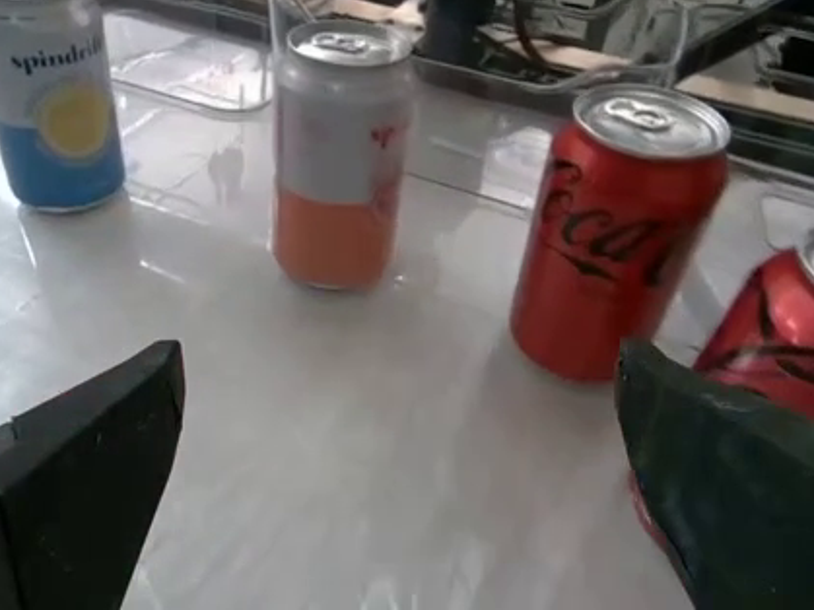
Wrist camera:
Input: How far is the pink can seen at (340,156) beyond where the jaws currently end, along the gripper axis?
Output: approximately 0.188 m
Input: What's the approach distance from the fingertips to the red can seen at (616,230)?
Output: approximately 0.129 m
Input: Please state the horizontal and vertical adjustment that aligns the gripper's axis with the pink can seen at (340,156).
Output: left: 0.013 m / up: 0.005 m
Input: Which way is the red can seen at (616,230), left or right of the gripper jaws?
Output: right
